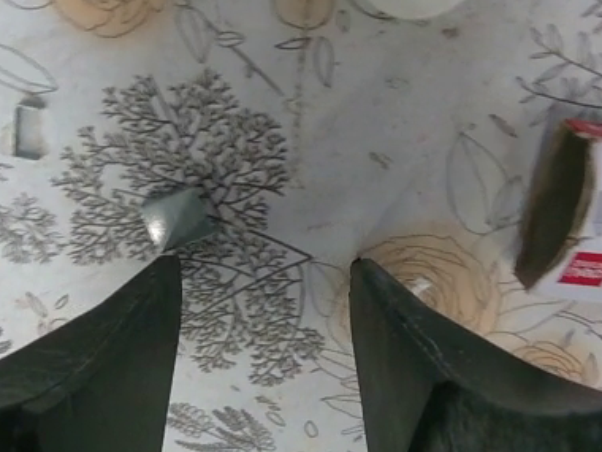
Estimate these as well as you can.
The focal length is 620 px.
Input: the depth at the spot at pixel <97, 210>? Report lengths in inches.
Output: approximately 5.8 inches
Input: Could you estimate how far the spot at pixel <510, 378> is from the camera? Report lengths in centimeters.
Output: approximately 7.9 centimeters
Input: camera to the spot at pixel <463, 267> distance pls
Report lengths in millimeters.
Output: approximately 154 millimeters
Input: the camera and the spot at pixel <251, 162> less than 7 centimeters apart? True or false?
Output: false
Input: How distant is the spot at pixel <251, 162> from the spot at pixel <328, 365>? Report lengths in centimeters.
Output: approximately 5.9 centimeters
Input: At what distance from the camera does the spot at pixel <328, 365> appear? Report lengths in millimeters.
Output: approximately 165 millimeters
